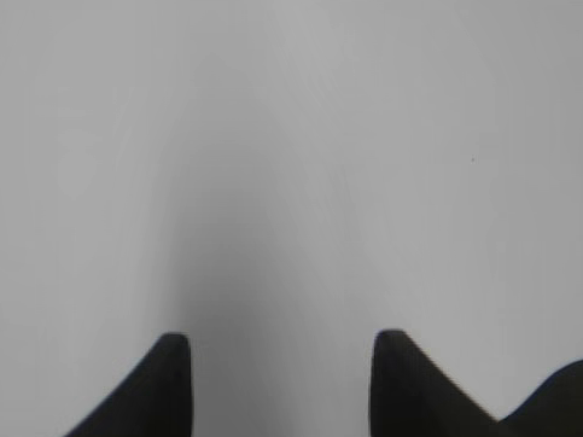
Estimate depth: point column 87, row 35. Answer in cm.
40.6
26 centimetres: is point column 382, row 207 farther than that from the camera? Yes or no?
yes
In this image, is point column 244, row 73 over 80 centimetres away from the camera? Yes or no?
no
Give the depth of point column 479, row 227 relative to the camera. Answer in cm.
33.1
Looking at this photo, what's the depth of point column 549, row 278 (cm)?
31.8
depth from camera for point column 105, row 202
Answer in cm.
36.2
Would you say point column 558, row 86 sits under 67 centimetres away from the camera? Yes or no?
yes
